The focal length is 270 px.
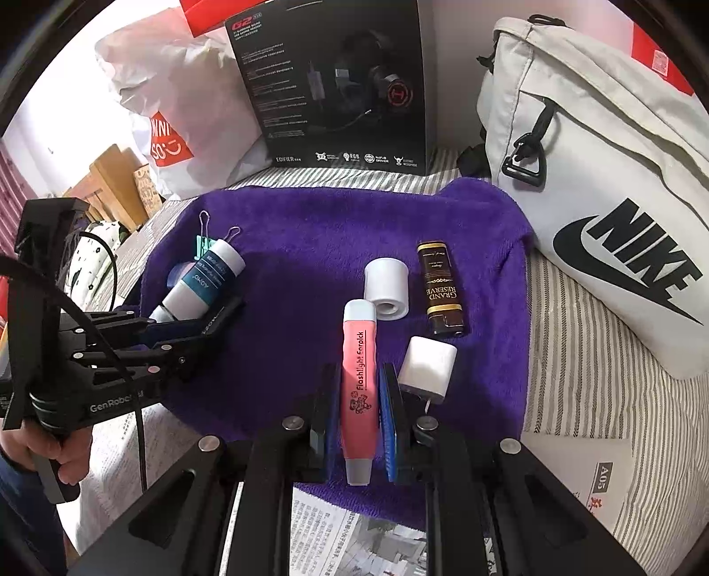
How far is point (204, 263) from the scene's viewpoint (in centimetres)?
19.4

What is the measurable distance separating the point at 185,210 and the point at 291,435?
302 mm

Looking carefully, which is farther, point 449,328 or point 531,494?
point 449,328

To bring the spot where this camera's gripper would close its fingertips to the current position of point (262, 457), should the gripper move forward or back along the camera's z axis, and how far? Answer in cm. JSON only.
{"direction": "back", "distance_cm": 6.6}

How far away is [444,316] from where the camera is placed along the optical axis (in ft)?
0.550

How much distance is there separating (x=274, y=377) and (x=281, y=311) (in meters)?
0.052

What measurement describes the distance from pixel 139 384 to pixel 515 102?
29.0 centimetres

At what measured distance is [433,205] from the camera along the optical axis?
0.199 m

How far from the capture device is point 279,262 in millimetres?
228

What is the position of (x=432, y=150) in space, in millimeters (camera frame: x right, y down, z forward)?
(87, -183, 286)

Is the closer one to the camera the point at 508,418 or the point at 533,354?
the point at 508,418

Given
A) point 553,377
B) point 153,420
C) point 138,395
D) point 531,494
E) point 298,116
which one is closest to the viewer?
point 531,494

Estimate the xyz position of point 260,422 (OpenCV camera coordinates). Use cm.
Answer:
(-6.4, 7.8, 15.5)

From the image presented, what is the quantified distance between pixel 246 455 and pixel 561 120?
242 millimetres

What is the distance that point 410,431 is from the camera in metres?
0.078

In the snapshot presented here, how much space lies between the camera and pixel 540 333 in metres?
0.165

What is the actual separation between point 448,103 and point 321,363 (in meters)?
0.330

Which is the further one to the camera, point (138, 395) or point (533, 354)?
point (533, 354)

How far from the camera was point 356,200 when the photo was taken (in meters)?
0.218

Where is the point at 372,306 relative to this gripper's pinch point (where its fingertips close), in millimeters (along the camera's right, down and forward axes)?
(5, -34, 8)

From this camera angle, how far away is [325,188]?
0.225 metres

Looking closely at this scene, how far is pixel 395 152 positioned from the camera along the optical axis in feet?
0.879

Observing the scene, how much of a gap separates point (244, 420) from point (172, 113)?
320 millimetres

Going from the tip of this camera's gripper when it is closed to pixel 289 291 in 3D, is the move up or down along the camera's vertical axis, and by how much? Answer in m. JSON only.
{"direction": "up", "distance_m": 0.044}

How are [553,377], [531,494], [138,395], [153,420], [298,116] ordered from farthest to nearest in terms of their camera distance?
1. [298,116]
2. [153,420]
3. [553,377]
4. [138,395]
5. [531,494]

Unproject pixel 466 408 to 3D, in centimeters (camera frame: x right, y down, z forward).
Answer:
(6.2, 6.2, 14.2)

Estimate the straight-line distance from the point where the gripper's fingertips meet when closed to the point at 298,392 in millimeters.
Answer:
57
